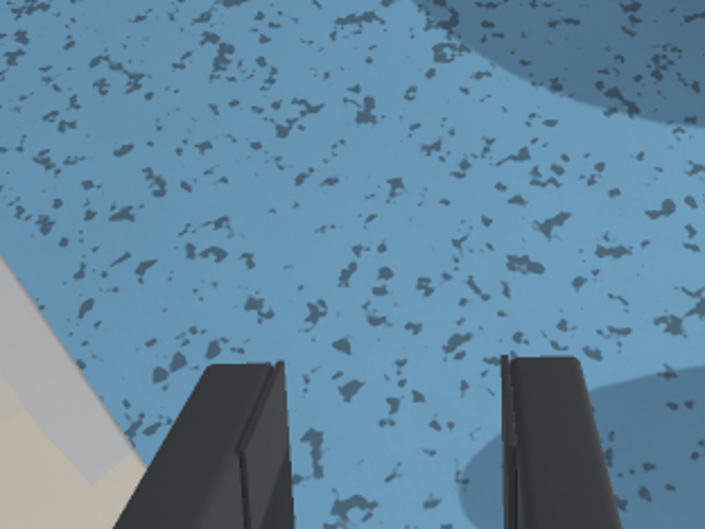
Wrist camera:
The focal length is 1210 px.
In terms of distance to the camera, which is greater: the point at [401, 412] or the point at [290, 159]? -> point at [290, 159]
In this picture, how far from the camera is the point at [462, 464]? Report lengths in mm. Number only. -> 201
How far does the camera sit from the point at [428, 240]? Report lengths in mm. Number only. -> 226
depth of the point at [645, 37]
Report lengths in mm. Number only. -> 248
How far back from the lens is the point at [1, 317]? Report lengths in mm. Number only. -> 228
